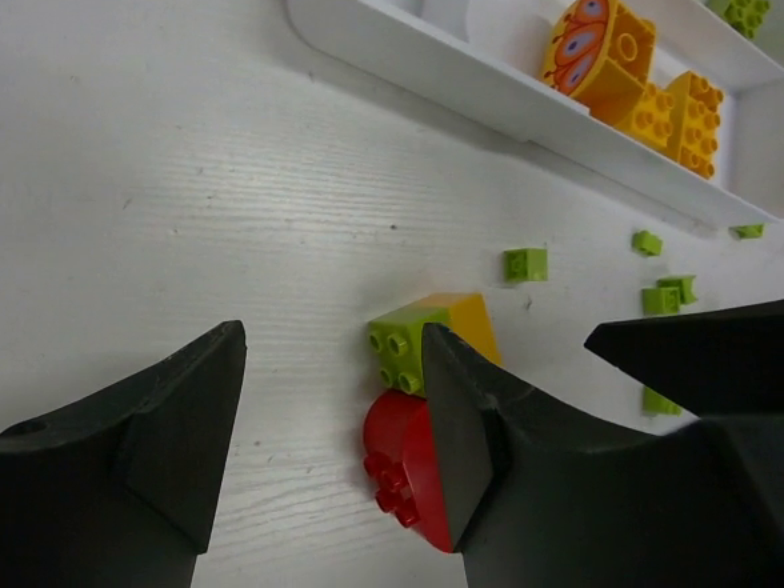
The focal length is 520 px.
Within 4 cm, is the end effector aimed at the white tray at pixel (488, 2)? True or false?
False.
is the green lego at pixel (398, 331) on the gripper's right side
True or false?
True.
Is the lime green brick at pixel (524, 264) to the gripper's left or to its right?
To center on the lime green brick at pixel (524, 264), the arm must translate right.
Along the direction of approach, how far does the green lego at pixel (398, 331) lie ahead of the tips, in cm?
The forward offset of the green lego at pixel (398, 331) from the gripper's fingertips along the gripper's pointing direction is 3.0 cm.
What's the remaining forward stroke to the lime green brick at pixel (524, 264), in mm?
Only counting the approach direction, the lime green brick at pixel (524, 264) is forward of the fingertip plane by 80 mm.
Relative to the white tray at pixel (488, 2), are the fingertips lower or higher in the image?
In the image, the fingertips appear lower than the white tray at pixel (488, 2).
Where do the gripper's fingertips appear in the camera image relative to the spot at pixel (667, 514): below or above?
The gripper's fingertips appear above the spot at pixel (667, 514) in the camera image.
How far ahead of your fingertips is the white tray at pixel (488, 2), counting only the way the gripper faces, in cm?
The approach-axis offset between the TCP and the white tray at pixel (488, 2) is 18.7 cm.
